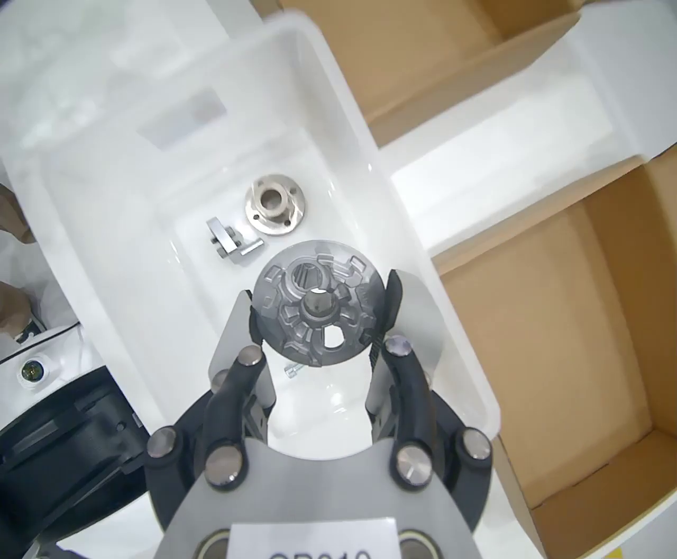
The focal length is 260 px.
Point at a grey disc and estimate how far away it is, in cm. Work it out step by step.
Location: (318, 324)
Edge pixels: (306, 365), (329, 240)
Size in the image = sqrt((329 - 306)^2 + (365 - 240)^2) = 127 px
Actual size: about 5.7 cm
Distance = focal length * actual size / size in the image = 260 * 5.7 / 127 = 11.7 cm
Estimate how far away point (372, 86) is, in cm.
24.1
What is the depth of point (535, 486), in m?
0.258
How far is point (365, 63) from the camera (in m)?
0.239
